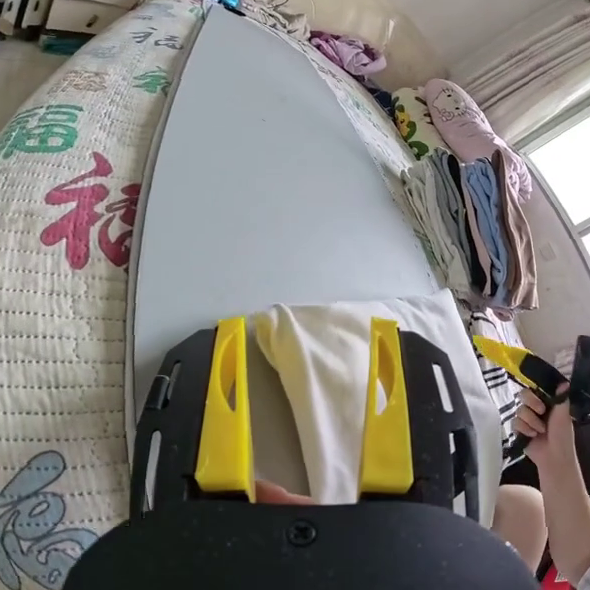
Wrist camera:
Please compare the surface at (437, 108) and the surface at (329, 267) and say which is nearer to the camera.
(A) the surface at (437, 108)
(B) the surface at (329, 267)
B
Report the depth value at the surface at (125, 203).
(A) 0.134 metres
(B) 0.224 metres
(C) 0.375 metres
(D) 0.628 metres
B
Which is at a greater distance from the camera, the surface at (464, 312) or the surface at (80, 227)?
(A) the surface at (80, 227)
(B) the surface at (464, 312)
B
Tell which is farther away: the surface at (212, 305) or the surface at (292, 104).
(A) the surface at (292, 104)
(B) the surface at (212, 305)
A
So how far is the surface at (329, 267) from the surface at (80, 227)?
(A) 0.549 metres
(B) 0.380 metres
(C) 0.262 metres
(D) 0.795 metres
C
